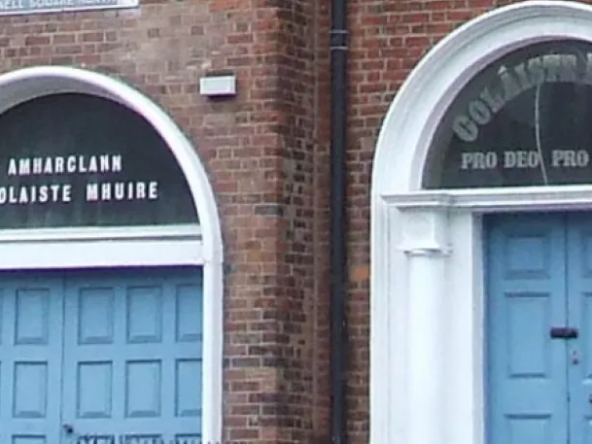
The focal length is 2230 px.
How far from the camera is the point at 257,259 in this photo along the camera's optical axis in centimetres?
1507

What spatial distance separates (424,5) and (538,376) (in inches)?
105

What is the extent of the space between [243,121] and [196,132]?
14.3 inches

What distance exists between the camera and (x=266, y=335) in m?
15.0

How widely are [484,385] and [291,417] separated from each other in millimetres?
1328

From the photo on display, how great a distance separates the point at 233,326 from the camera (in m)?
15.1

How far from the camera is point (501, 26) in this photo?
15001 mm

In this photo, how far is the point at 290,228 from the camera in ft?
49.8

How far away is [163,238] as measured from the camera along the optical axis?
15554mm

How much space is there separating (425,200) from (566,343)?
1.34 meters

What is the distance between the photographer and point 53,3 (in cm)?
1589

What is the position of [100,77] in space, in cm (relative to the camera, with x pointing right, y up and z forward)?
(-137, 101, 1564)

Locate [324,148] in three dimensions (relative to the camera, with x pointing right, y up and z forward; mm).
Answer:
(196, 514, 15523)

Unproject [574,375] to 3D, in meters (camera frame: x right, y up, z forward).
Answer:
(1.85, -1.02, 14.85)

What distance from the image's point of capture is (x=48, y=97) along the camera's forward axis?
16107 millimetres

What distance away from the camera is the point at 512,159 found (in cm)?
1501

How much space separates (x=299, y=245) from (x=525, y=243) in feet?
5.04

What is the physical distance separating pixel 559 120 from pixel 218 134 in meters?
2.32
